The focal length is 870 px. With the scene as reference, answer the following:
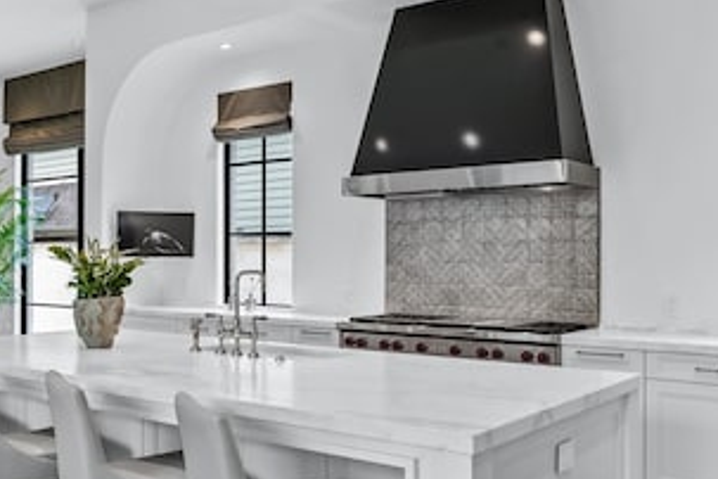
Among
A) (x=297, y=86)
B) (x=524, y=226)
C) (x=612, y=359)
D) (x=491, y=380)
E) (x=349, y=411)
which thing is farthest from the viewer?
(x=297, y=86)

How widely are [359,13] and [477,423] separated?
166 inches

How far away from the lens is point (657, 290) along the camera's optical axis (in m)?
5.21

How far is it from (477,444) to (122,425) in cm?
162

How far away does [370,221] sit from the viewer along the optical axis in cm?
633

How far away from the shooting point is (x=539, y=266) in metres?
5.53

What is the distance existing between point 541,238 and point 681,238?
0.78 metres

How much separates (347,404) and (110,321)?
1641 mm

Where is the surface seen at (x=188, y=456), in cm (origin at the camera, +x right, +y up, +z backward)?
(-45, -58, -224)

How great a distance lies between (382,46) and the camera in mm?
6285

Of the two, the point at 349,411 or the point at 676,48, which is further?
the point at 676,48

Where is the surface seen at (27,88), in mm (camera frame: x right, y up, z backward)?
(-3571, 1626, -8993)

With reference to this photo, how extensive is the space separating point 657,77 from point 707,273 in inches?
45.1

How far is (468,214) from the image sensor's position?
19.1 feet

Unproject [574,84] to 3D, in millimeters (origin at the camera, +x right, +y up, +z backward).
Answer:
(1243, 908, -5364)

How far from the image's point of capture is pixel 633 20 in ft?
17.4

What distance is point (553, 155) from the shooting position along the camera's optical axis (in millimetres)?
4927

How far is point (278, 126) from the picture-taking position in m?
6.80

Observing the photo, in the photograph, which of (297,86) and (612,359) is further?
(297,86)

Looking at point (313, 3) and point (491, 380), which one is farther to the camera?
point (313, 3)

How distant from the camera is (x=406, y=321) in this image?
5.46 m

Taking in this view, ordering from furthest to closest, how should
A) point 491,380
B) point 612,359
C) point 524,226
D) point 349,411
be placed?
1. point 524,226
2. point 612,359
3. point 491,380
4. point 349,411

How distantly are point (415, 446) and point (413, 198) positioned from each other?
3.93m
